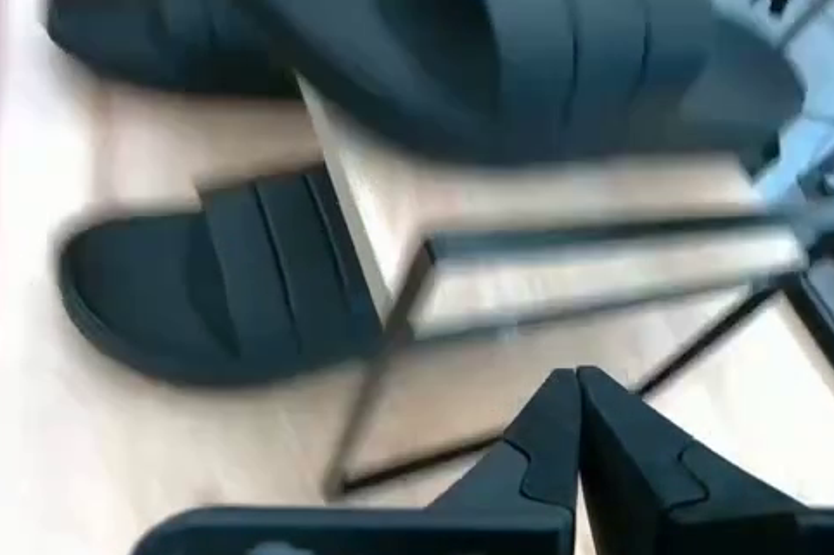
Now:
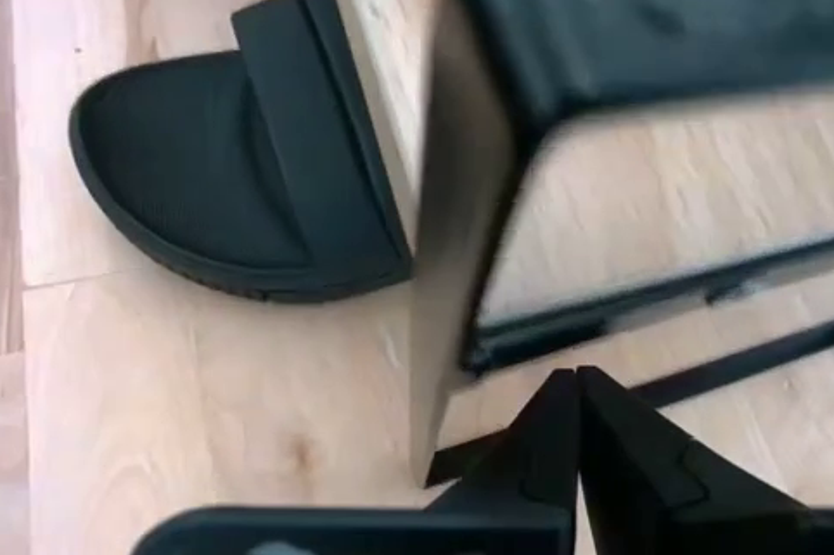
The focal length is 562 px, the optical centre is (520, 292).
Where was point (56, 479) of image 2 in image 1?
out of view
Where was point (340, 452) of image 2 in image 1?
[239, 505]
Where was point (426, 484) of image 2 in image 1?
hidden
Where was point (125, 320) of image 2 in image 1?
[70, 403]
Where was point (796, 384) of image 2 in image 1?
hidden
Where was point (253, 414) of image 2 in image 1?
[171, 476]
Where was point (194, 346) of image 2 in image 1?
[127, 424]
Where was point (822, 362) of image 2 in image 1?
hidden
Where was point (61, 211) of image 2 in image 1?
[23, 318]
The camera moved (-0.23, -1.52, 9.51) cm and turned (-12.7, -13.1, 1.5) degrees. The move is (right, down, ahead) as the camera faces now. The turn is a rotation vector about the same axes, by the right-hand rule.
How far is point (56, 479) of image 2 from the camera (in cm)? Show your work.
In image 1: out of view, so can't triangulate
Depth ≈ 16.1 cm
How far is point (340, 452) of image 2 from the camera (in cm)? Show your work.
In image 1: (239, 505)
Lens distortion: small
Corrected for the turn = (239, 505) rotated by (12.7, 13.1, -1.5) degrees = (399, 365)
Parallax in y = 365 − 452 = -87 px
Pixels from centre = 365 − 292 = 73 px
Depth = (focal length × move down − pixels from centre × move ahead) / parallax = (562 × (-1.52) − 73 × 9.51) / (-87) = (-854.24 − 694.23) / (-87) = -1548.47 / (-87) = 17.8 cm
